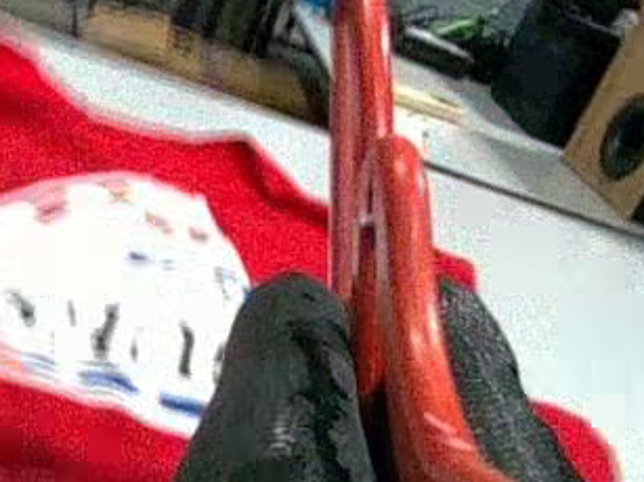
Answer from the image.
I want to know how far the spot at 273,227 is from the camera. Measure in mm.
559
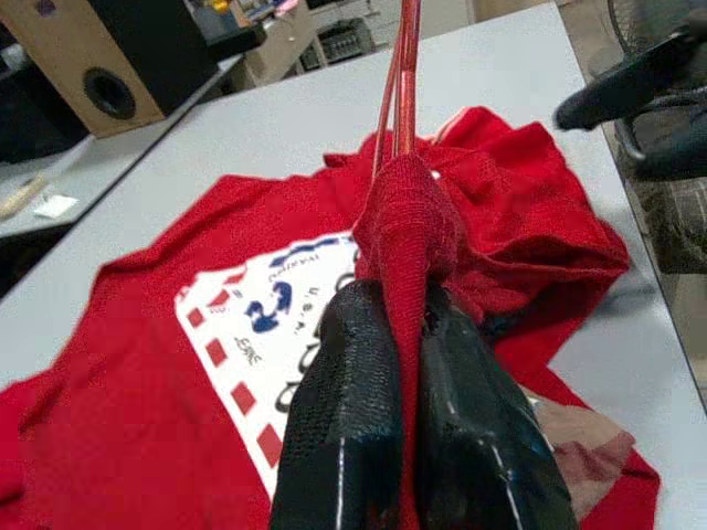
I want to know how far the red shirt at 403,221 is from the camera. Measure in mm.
74
